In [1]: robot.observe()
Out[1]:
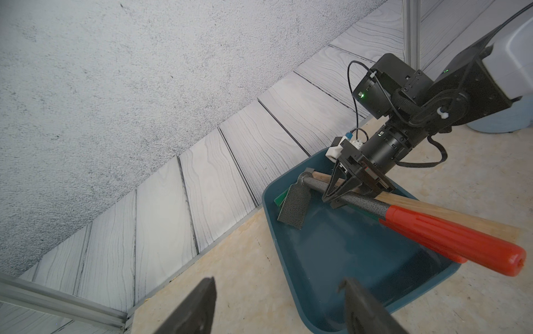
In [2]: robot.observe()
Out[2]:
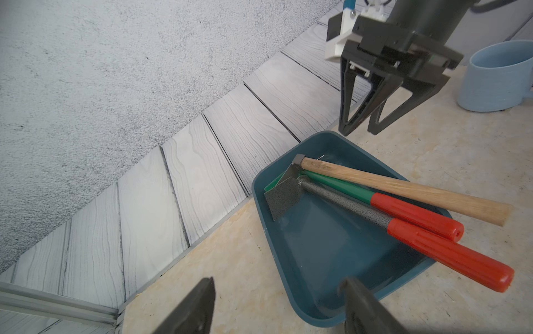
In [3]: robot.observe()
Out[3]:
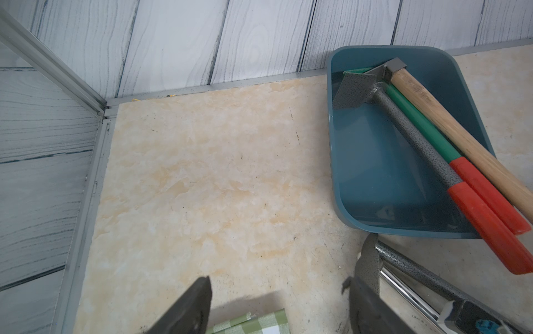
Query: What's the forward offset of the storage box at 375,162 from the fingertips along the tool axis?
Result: 26.9 cm
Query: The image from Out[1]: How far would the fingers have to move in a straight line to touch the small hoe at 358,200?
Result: 24.5 cm
